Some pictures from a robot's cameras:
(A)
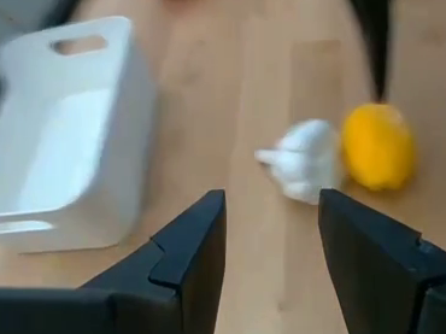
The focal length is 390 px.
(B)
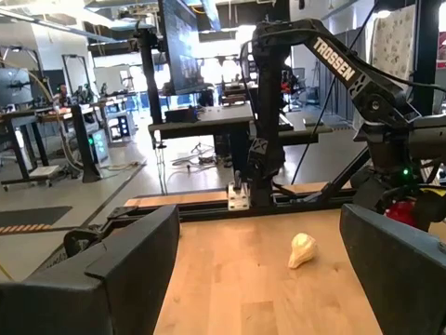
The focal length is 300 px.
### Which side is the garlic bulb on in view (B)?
right

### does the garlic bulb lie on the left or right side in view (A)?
right

